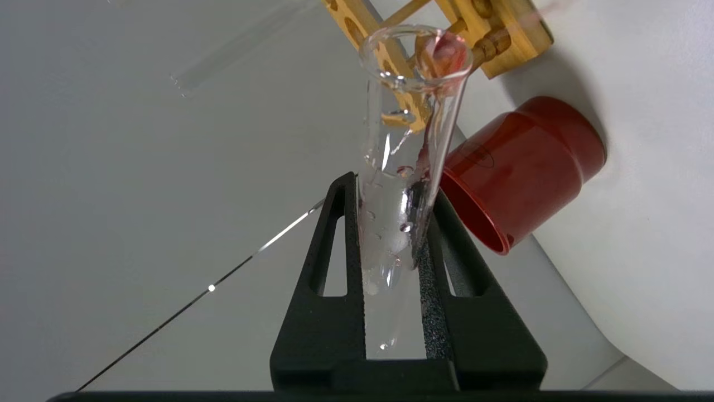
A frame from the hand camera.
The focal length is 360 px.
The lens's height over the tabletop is 147 millimeters.
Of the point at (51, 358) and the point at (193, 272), the point at (193, 272) is lower.
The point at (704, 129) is 0 millimeters above the tabletop.
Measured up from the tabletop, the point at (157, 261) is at 386 millimeters.
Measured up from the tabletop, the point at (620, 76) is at 0 millimeters.
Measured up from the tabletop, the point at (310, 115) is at 129 millimeters.
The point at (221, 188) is 267 millimeters above the tabletop.
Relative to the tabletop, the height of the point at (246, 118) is 191 millimeters.
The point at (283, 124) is 161 millimeters above the tabletop.
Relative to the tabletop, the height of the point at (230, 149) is 229 millimeters.
